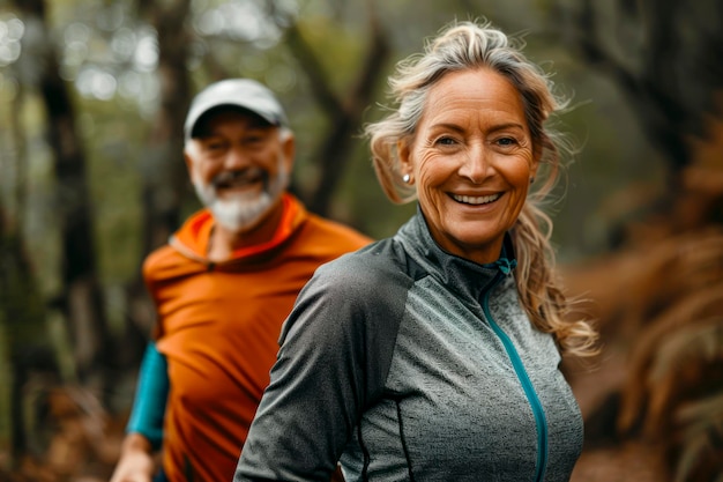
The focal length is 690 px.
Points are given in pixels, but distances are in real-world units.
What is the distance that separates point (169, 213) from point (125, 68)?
1.22 m

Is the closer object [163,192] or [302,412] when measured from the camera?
[302,412]

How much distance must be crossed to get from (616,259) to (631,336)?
1822 mm

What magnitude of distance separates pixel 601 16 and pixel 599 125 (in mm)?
1469

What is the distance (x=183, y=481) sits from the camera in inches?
97.4

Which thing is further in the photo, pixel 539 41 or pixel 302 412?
pixel 539 41

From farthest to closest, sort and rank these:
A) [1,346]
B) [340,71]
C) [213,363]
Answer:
[340,71] > [1,346] > [213,363]

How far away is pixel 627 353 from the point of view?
17.2 feet

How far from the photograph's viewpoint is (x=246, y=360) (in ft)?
7.91

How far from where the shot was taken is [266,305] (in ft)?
8.16

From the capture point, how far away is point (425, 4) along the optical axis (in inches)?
246

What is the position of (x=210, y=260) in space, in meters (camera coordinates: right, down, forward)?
(-0.58, 0.08, 2.63)

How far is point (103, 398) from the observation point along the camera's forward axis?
5211 mm

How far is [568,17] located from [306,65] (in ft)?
8.37

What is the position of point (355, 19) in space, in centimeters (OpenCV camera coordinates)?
(-6, -211, 652)

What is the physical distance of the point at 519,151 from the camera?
63.1 inches

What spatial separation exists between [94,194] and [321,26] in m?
2.54

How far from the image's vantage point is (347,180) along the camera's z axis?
637 cm

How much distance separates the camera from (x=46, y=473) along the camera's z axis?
4.23 meters

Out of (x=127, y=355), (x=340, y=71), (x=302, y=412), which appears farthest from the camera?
(x=340, y=71)

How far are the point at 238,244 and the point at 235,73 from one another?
338 cm

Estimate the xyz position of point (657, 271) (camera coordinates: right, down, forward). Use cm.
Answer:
(208, 21, 480)

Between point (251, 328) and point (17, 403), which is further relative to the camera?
point (17, 403)
